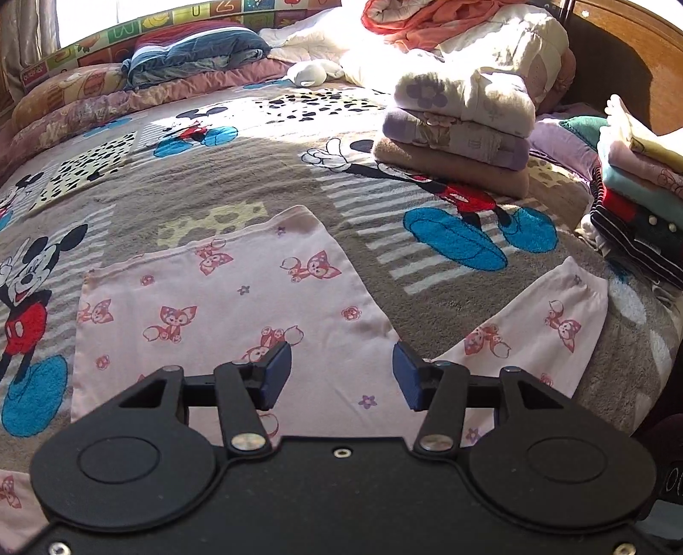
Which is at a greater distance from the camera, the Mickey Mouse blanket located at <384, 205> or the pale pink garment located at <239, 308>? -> the Mickey Mouse blanket
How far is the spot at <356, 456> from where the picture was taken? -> ~55 mm
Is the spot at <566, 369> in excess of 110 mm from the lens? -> yep
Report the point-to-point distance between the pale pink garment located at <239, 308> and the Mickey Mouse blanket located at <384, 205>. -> ~215 mm
